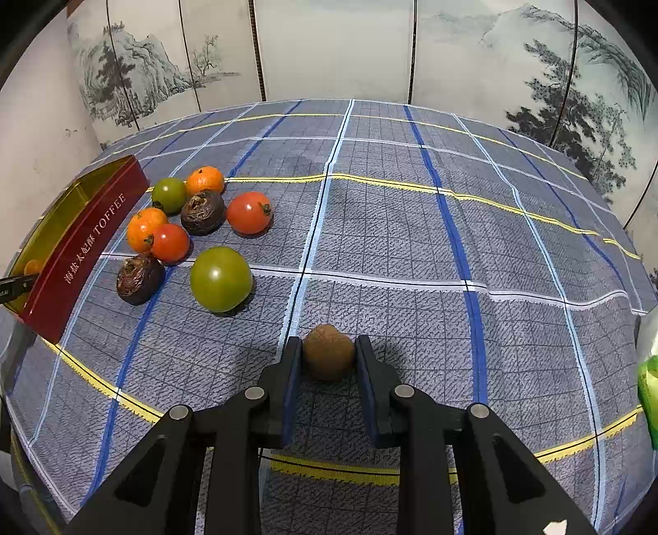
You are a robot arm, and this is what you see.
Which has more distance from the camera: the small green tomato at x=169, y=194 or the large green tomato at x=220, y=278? the small green tomato
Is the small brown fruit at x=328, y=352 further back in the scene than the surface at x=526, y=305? no
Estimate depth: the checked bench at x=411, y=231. 175 mm
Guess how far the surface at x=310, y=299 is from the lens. 144 mm
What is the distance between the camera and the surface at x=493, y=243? 165 mm
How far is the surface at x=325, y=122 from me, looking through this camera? 320 mm
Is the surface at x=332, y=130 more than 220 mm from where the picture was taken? yes
